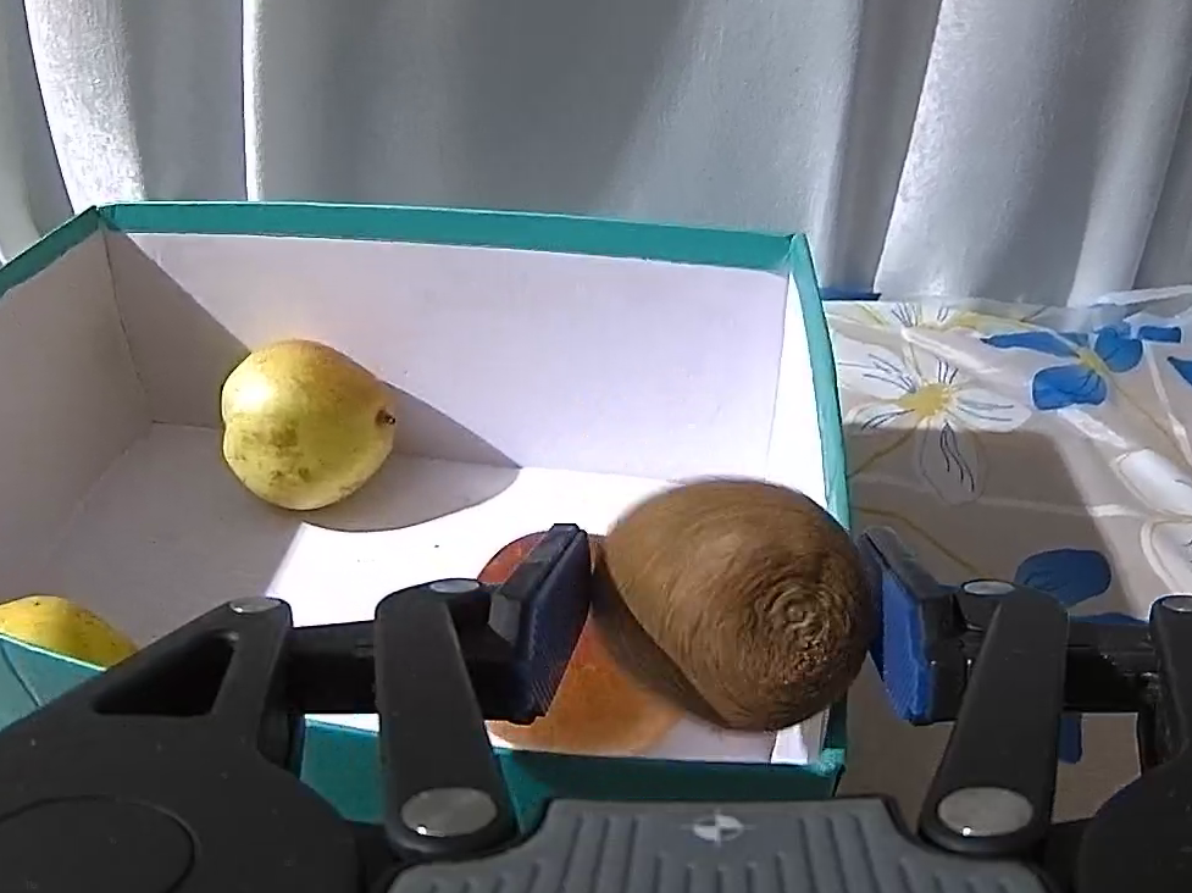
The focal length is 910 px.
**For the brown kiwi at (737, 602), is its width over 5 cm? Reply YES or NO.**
NO

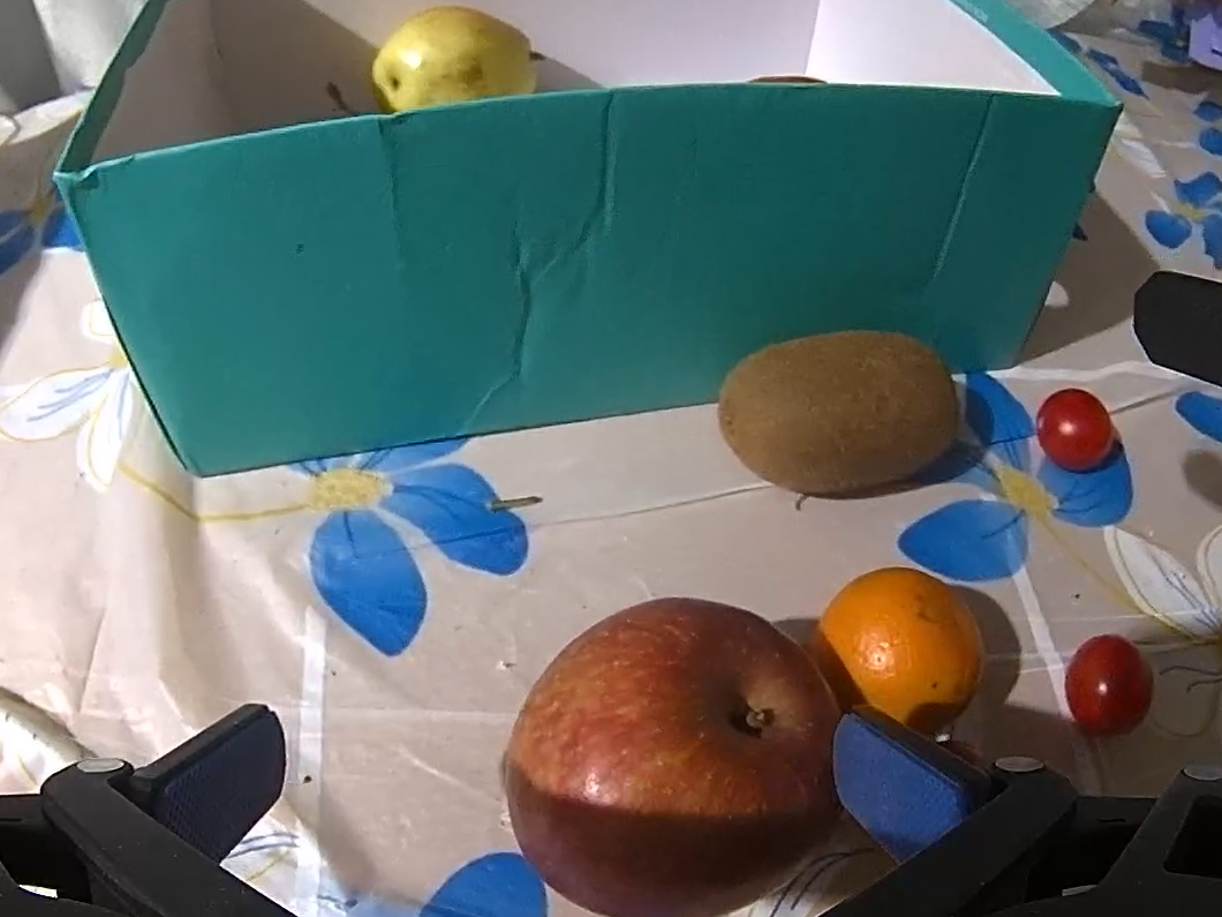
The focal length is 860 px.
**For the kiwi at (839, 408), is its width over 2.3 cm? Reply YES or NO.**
YES

